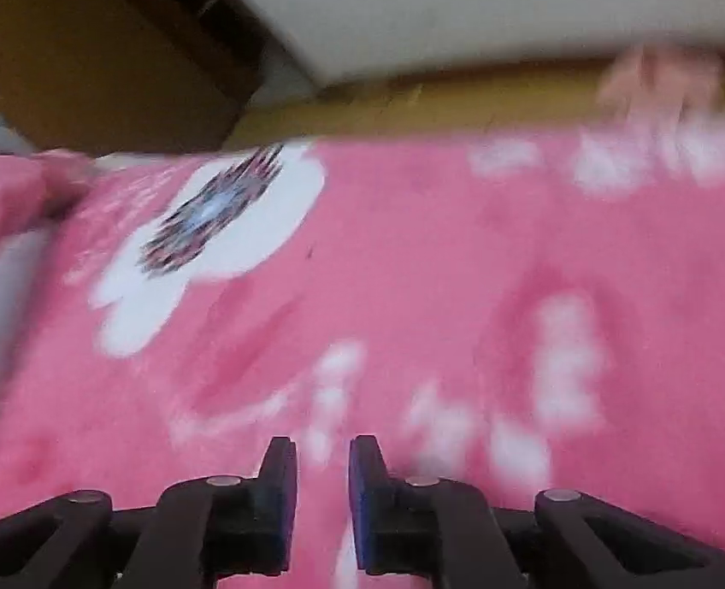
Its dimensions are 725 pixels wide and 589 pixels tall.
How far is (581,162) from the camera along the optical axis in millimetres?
202

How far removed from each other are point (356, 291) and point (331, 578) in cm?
11.5

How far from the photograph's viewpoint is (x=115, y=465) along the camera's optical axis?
0.31 m

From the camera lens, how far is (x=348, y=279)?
0.840ft

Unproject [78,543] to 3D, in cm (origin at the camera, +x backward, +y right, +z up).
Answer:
(-7.4, -3.7, -3.3)

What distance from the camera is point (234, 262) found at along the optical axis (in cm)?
34.8

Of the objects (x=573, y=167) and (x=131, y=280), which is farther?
(x=131, y=280)

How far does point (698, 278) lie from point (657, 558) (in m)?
0.09

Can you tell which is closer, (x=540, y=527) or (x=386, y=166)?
(x=540, y=527)

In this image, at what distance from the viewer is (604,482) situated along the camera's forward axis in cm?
12.8

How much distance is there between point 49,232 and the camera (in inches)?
27.21

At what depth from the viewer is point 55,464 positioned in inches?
14.73

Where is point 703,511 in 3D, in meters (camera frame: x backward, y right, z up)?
(-0.109, 0.069, -0.043)

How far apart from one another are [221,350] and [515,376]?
170 millimetres

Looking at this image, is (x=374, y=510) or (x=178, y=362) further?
(x=178, y=362)

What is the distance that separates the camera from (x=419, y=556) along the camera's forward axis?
94 millimetres

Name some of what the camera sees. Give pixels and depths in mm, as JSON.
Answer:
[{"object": "bare pink blanket", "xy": [714, 313], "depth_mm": 134}]

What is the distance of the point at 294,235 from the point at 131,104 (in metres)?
2.06
